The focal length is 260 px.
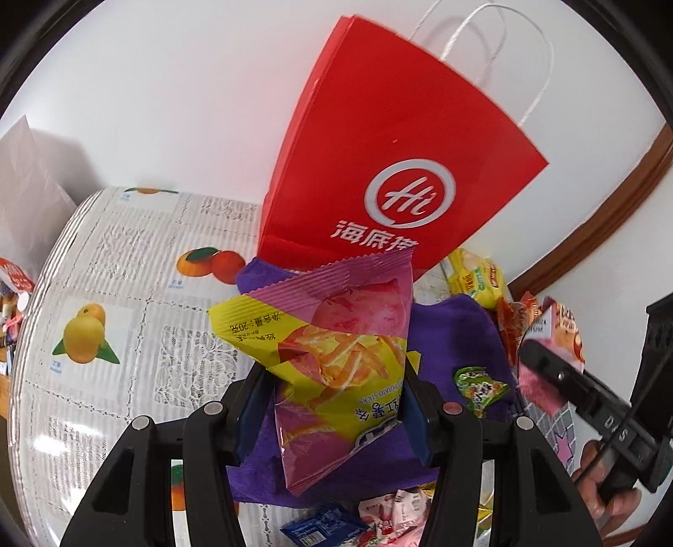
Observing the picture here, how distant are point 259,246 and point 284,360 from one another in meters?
0.209

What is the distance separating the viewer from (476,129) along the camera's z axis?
0.150 metres

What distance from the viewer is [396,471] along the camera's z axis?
20.0 centimetres

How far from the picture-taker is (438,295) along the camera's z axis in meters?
0.412

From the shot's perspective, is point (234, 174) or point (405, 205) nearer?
point (405, 205)

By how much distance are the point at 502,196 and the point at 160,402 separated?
1.265 ft

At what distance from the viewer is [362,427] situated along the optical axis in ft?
0.300

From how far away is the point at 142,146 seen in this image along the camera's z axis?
8.97 inches

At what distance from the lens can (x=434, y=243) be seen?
0.919 feet

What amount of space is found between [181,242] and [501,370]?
473mm

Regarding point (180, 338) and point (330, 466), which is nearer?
point (330, 466)

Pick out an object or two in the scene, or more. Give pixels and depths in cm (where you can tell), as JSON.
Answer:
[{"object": "purple cloth", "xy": [454, 336], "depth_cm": 34.6}, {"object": "fruit-print tablecloth", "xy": [104, 261]}]

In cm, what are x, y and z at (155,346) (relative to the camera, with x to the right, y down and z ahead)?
(-16.7, 5.1, 20.0)

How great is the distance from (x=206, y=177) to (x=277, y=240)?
15.5 cm

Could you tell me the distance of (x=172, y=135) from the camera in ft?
0.757

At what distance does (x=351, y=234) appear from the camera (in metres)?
0.260

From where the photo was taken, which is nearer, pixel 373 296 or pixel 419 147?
pixel 373 296

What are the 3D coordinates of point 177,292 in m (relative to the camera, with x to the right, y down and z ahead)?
(-0.163, 0.000, 0.238)
